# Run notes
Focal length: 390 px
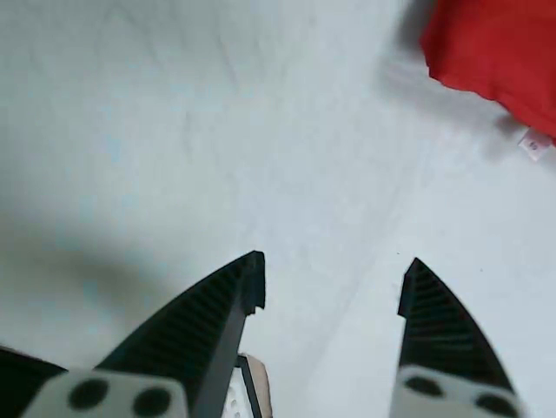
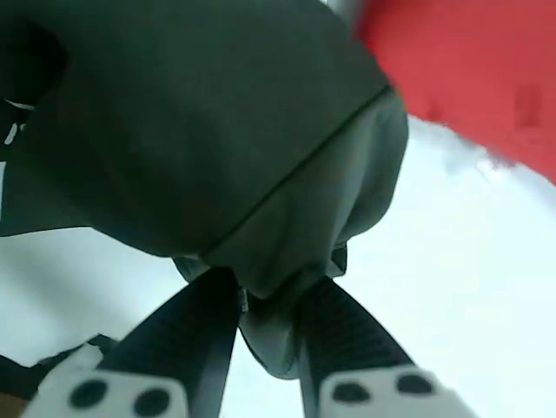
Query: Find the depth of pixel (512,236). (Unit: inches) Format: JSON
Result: {"value_in": 7.7}
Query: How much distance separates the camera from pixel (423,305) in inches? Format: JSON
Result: {"value_in": 8.7}
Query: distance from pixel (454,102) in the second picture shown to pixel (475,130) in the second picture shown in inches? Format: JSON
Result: {"value_in": 0.6}
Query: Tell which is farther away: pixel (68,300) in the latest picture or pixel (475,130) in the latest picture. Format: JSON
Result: {"value": "pixel (68,300) in the latest picture"}
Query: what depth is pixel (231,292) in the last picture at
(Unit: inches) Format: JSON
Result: {"value_in": 4.4}
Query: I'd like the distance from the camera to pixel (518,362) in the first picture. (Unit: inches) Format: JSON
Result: {"value_in": 10.7}
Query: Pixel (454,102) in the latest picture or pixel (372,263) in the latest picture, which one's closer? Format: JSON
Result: {"value": "pixel (454,102) in the latest picture"}
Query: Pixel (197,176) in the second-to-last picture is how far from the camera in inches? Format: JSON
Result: {"value_in": 8.9}
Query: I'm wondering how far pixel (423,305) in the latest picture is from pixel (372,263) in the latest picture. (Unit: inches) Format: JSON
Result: {"value_in": 1.6}
